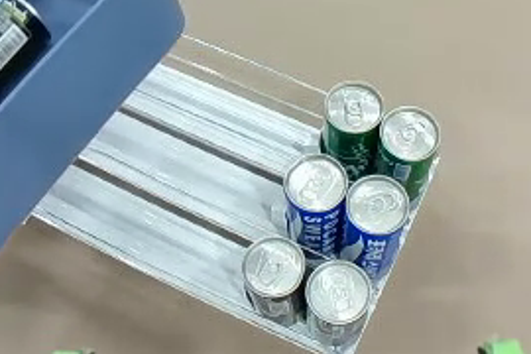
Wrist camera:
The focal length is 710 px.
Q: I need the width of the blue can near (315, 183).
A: 44 mm
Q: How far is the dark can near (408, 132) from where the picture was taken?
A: 588 mm
